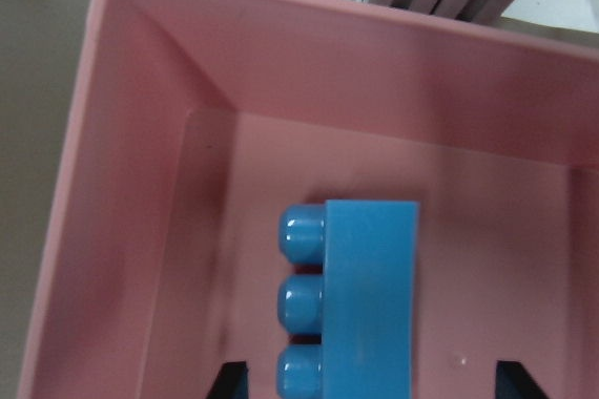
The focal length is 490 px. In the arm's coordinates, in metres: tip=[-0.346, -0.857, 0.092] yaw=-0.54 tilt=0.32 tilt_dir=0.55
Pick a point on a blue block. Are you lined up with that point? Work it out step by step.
Blue block: at (355, 303)
Spot straight below the gripper: (351, 354)
Error right in the picture ≈ 0.003 m
Error up in the picture ≈ 0.022 m
Picture right, in the arm's axes = (cos(yaw), sin(yaw)) = (cos(-0.54), sin(-0.54)) = (0.858, -0.514)
Picture up, in the arm's axes = (-sin(yaw), cos(yaw)) = (0.514, 0.858)
Move = error right × picture right + error up × picture up = 0.003 × (0.858, -0.514) + 0.022 × (0.514, 0.858) = (0.014, 0.017) m
Target = tip + move = (-0.346, -0.857) + (0.014, 0.017) = (-0.332, -0.840) m
Length of the move = √(0.014² + 0.017²) = 0.022 m
Lined up (within 0.02 m)? 0.022 ≥ 0.02, so no
